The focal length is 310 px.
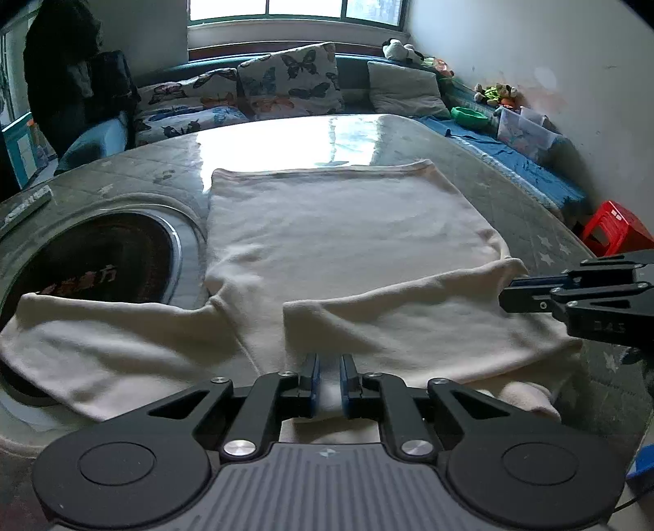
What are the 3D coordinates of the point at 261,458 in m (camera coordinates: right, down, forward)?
(-0.015, 0.039, 0.059)

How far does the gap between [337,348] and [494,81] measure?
2.476 metres

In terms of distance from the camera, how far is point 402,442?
66 millimetres

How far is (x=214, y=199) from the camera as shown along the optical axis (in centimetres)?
28.3

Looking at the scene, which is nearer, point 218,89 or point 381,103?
point 218,89

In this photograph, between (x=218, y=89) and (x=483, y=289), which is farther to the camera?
(x=218, y=89)

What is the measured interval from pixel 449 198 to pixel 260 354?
0.287 meters

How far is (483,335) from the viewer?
7.81 inches

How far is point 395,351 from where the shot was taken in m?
0.186

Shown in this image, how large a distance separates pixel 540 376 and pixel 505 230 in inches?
7.94

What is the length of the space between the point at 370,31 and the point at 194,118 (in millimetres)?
1969

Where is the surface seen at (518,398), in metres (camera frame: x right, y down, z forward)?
(0.108, 0.064, 0.137)

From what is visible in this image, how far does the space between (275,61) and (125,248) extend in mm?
1698

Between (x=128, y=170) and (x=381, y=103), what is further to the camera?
(x=381, y=103)

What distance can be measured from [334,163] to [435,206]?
0.150 metres

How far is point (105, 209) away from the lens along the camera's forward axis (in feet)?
0.953

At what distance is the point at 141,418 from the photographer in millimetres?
62

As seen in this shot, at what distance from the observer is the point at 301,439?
14.2 cm

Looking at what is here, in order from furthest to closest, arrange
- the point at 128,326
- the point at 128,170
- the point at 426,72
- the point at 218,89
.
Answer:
the point at 426,72
the point at 218,89
the point at 128,170
the point at 128,326

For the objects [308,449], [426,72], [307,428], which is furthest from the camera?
[426,72]

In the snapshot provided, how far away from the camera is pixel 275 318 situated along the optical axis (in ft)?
0.644

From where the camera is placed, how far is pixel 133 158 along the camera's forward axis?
38.9 cm

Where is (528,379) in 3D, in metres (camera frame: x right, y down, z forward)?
(0.141, 0.066, 0.171)
